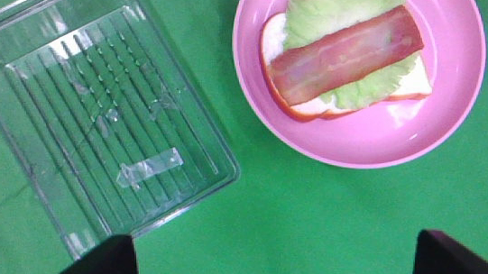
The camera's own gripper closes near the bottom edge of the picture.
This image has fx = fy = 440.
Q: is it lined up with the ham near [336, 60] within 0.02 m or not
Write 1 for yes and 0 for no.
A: 0
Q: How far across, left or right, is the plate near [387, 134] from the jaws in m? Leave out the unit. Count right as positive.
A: 0.102
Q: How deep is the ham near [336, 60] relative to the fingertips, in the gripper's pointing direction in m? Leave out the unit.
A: 0.262
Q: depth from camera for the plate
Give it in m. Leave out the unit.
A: 0.385
